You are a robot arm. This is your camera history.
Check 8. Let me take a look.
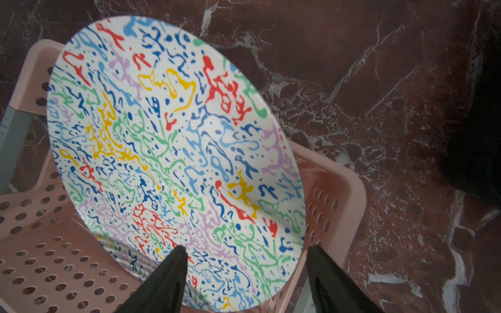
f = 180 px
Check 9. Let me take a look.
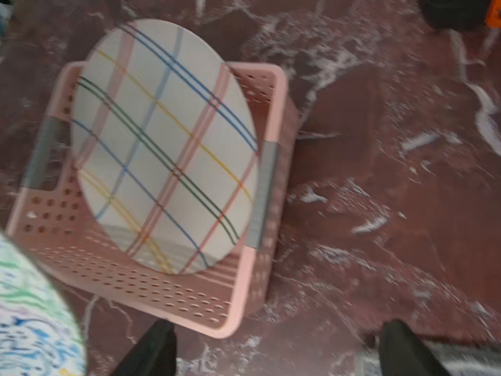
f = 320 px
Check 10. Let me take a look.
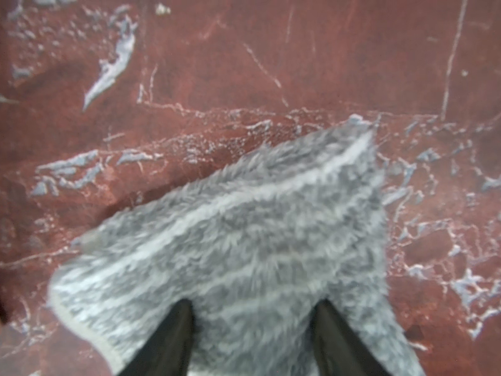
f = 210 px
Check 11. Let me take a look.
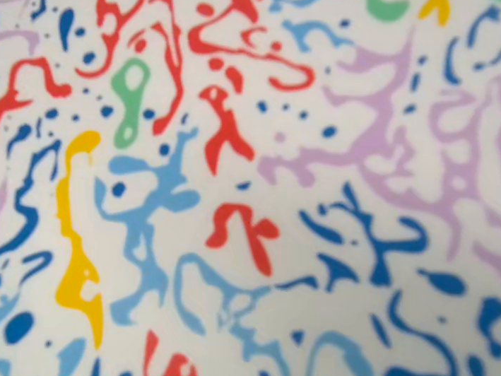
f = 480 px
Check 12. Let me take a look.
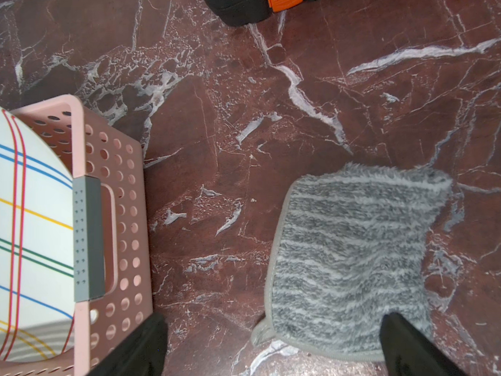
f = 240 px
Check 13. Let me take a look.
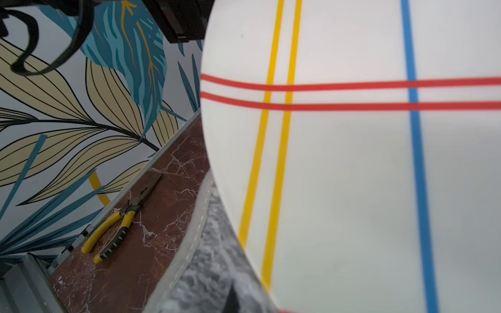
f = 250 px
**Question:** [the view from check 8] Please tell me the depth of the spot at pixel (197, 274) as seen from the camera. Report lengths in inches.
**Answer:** 7.2 inches

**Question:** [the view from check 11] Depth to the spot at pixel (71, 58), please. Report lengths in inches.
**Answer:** 4.0 inches

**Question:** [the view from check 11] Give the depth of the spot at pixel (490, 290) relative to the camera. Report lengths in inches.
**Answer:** 3.0 inches

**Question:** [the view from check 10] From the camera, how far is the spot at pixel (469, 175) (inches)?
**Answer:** 3.5 inches

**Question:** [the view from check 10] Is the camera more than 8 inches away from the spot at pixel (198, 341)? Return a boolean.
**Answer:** false

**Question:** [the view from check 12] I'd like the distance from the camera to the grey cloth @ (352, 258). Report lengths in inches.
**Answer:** 6.2 inches

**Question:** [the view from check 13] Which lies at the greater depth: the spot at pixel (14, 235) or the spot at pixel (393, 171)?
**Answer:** the spot at pixel (14, 235)

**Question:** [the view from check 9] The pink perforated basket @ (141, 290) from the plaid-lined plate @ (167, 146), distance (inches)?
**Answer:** 5.3 inches

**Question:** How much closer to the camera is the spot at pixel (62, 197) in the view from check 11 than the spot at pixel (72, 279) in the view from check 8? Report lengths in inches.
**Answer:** 3.9 inches

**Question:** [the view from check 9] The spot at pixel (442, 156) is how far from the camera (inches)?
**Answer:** 11.0 inches

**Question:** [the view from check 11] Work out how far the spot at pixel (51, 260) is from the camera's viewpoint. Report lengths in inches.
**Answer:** 3.1 inches

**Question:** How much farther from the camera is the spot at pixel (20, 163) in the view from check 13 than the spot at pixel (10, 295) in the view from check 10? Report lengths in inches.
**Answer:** 12.1 inches

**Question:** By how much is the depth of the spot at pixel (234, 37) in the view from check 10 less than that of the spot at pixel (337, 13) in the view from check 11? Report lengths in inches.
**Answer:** 0.9 inches

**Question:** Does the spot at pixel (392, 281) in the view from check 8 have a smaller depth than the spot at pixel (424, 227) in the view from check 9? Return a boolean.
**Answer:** true

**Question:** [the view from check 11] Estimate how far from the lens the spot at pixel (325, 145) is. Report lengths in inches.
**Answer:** 3.6 inches

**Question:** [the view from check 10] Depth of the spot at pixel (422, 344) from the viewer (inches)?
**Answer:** 4.0 inches

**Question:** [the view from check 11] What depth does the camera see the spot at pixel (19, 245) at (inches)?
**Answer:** 3.1 inches

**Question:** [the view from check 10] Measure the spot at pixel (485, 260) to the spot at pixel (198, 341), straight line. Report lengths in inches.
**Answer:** 5.1 inches

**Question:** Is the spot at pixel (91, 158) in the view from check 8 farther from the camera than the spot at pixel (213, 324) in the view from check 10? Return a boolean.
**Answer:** true

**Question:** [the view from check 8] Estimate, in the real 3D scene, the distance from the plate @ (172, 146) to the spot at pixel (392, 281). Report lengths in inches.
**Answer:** 9.6 inches

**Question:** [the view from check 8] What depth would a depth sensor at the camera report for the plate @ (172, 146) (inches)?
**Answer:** 5.3 inches

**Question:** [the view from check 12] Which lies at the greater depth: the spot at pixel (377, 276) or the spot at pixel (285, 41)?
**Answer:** the spot at pixel (285, 41)

